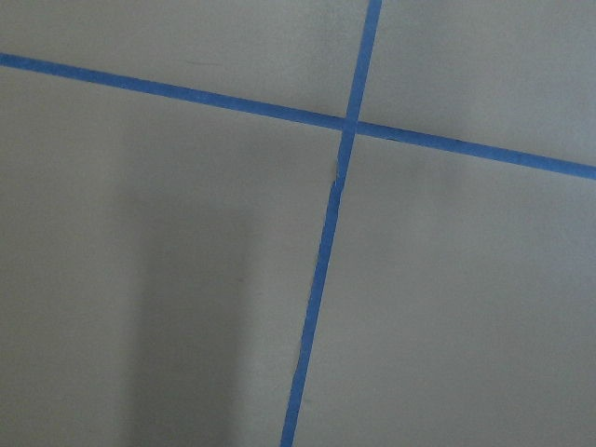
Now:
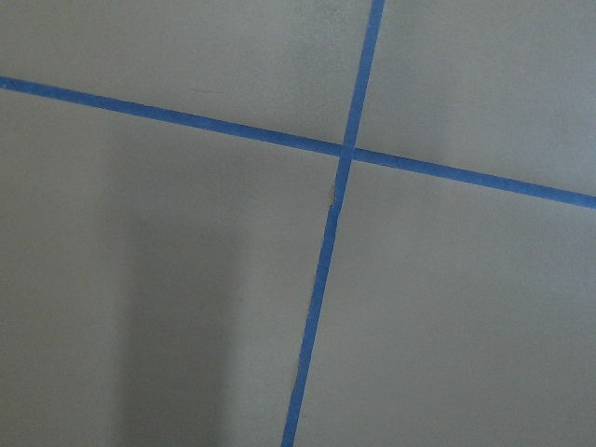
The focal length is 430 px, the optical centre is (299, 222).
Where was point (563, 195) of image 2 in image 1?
[581, 169]
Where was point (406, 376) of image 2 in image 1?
[413, 360]
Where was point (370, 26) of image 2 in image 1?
out of view
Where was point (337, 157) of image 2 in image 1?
[340, 131]
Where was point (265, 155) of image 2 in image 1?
[265, 129]
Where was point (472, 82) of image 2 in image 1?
[483, 50]
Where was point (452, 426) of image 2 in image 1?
[461, 413]
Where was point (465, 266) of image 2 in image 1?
[475, 245]
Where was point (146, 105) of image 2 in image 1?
[141, 79]
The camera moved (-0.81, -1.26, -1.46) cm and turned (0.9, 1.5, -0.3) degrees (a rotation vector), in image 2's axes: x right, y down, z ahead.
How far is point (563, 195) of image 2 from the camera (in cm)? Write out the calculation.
Match in image 1: (581, 169)
Lens distortion: small
Without the rotation = (581, 169) rotated by (-0.9, -1.5, 0.3) degrees = (565, 178)
Parallax in y = 178 - 195 = -17 px
Pixels from centre = 178 - 222 = -44 px
Depth = (focal length * move down - pixels from centre * move ahead) / parallax = (430 * (-1.26) - (-44) * (-1.46)) / (-17) = (-541.8 - 64.24) / (-17) = -606.04 / (-17) = 35.6 cm
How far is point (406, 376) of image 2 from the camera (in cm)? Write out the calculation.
Match in image 1: (413, 360)
Lens distortion: small
Without the rotation = (413, 360) rotated by (-0.9, -1.5, 0.3) degrees = (401, 367)
Parallax in y = 367 - 376 = -9 px, too small to triangulate
Depth ~ 36.4 cm
